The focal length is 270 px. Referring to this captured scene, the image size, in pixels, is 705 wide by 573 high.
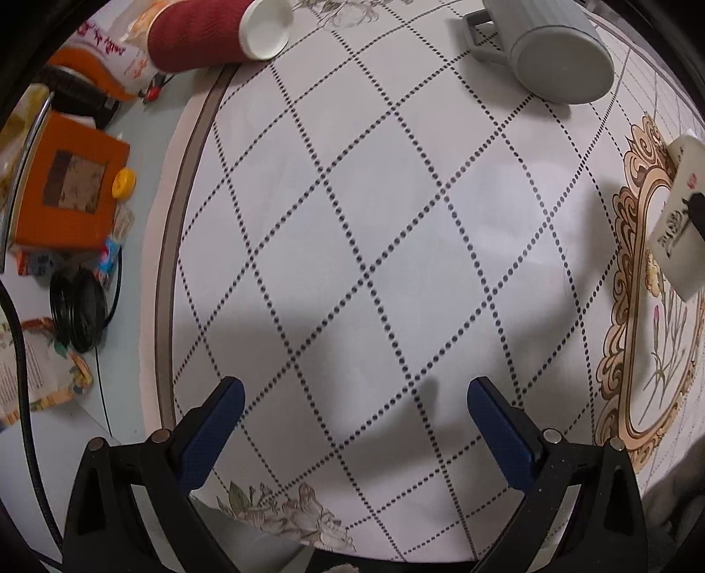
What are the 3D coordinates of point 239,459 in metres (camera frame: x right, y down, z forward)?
(-0.085, 0.118, 0.162)

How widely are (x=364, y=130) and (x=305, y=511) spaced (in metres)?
0.265

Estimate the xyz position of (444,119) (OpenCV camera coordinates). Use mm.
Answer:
(55, -110, 132)

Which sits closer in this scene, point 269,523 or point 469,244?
point 469,244

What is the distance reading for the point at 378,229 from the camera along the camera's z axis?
0.464ft

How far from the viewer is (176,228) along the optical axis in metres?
0.162

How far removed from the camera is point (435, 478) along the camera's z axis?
0.141 metres

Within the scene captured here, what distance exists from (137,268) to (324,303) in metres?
0.175

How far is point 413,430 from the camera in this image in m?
0.143

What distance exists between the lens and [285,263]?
150mm

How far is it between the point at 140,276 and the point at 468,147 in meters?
0.260

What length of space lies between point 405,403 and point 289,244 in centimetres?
11.1

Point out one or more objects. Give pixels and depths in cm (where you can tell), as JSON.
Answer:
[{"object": "orange box", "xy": [66, 194]}, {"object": "grey mug", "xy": [550, 48]}, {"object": "checked tablecloth", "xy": [352, 220], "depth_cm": 14.3}, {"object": "yellow cap", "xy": [123, 183]}]

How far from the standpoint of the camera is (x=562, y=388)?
127mm

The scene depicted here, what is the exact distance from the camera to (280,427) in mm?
155

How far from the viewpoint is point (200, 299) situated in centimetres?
16.0
